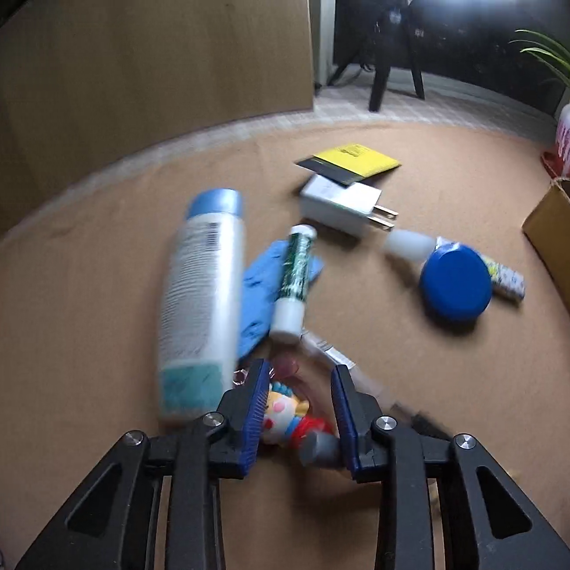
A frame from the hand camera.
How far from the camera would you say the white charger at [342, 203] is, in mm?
165 mm.
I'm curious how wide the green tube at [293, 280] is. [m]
0.016 m.
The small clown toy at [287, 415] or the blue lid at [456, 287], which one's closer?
The small clown toy.
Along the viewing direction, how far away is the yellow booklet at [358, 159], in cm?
20.7 cm.
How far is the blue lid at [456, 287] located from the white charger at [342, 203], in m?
0.089 m.
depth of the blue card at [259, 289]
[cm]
15.8 cm.
